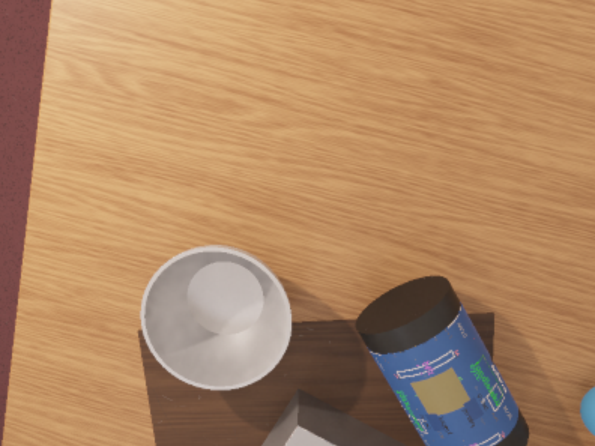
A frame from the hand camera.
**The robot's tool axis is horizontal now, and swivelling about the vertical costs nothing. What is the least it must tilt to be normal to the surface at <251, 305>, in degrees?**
90°

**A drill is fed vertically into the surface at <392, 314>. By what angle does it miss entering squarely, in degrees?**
90°

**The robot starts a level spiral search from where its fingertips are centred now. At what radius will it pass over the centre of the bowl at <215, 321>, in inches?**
2.7 inches

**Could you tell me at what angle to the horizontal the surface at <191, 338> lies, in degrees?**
58°

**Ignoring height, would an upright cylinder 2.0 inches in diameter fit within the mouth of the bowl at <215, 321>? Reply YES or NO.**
YES

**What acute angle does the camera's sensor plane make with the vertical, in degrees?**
79°

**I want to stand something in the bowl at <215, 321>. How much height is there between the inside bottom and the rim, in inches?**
1.7 inches

